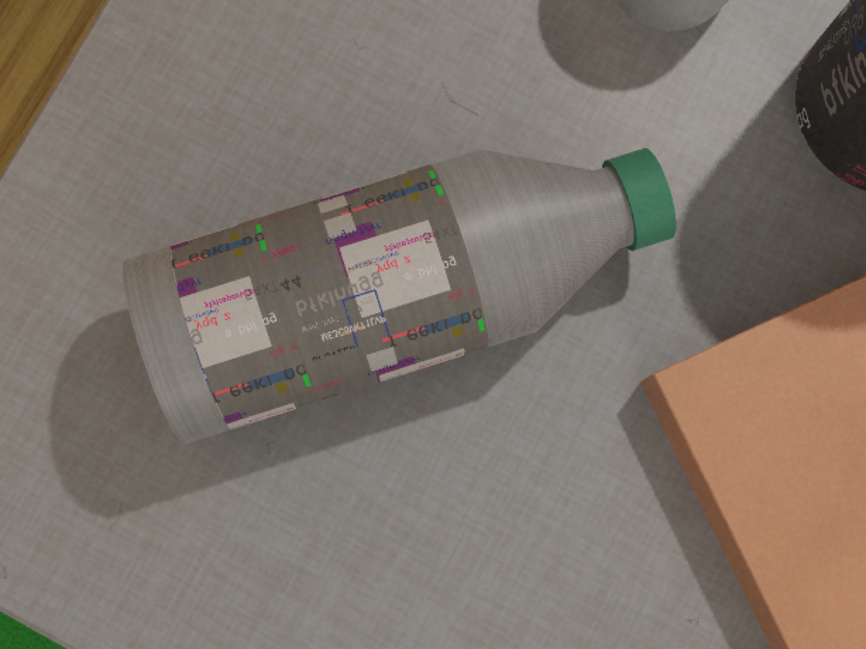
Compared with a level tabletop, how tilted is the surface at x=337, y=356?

47°

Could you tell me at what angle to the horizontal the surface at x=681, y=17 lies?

85°

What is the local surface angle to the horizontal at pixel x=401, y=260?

3°

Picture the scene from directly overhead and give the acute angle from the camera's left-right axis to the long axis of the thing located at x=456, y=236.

18°

